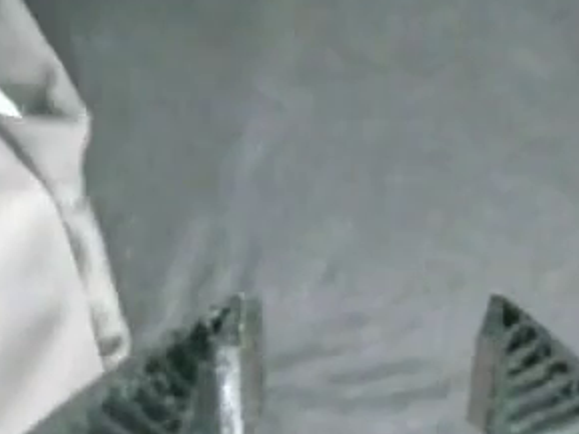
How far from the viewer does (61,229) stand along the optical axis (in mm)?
197

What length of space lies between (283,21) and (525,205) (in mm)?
70

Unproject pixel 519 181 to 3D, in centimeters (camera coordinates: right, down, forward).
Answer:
(5.3, -0.8, 20.9)

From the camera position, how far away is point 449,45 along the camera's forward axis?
7.88 inches

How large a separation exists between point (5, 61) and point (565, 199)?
128 mm

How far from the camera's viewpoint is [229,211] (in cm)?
20.4

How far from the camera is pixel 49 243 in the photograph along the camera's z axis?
196mm

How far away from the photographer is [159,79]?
196 mm

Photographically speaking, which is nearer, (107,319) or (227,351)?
(227,351)

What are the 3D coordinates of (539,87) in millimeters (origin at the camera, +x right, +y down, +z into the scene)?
(56, -29, 204)

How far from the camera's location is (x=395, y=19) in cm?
19.8

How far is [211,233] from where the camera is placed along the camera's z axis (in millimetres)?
205

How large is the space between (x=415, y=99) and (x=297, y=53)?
28 millimetres

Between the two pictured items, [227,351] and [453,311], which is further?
[453,311]

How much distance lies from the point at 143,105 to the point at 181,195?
2.2 cm

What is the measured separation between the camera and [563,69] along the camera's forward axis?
0.668 feet

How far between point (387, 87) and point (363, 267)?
4.2 cm

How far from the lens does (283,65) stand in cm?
19.8

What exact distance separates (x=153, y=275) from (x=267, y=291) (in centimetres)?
2.6

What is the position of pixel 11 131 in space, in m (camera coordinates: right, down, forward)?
(-0.058, -0.018, 0.189)

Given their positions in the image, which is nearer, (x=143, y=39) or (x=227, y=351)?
(x=227, y=351)
